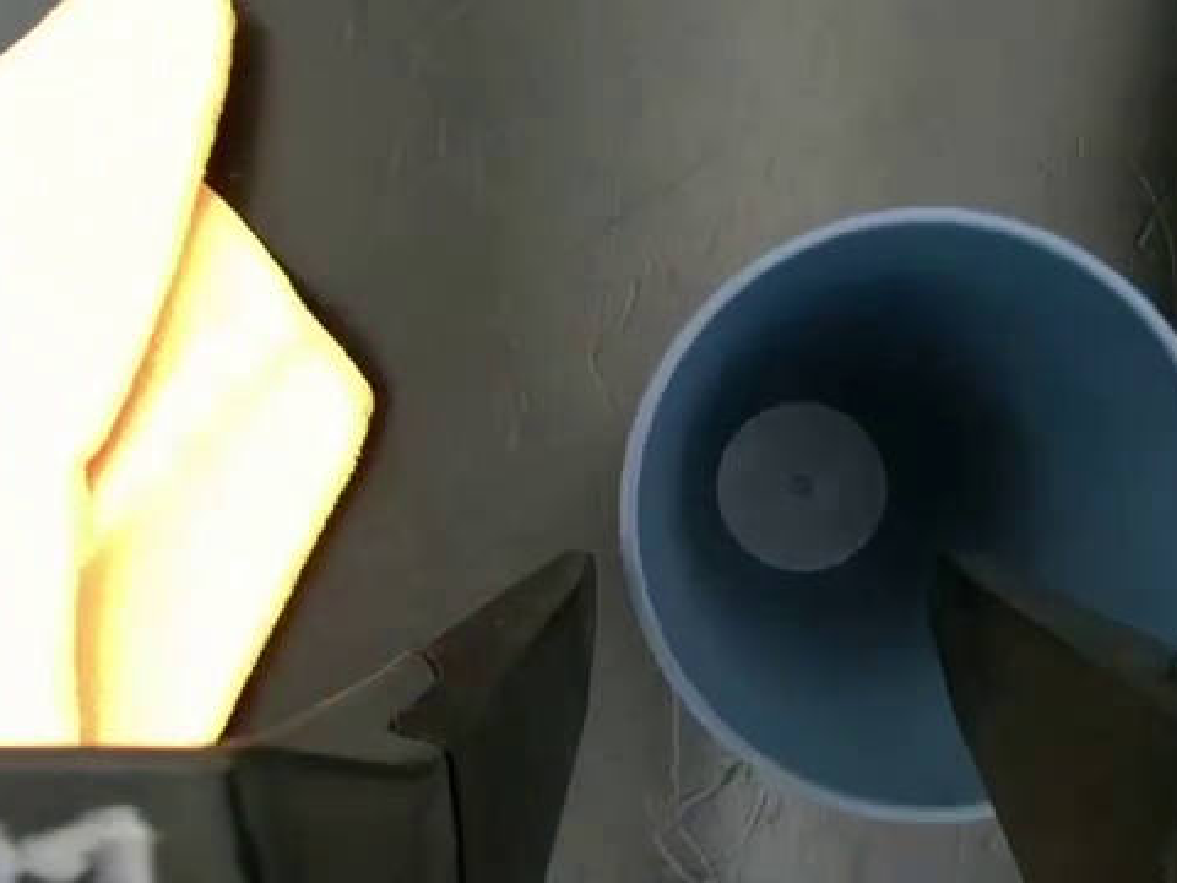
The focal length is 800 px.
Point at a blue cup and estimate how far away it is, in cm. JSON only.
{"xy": [930, 396], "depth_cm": 18.2}
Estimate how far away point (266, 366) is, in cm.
22.0
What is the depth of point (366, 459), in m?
0.23
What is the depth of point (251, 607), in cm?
22.5
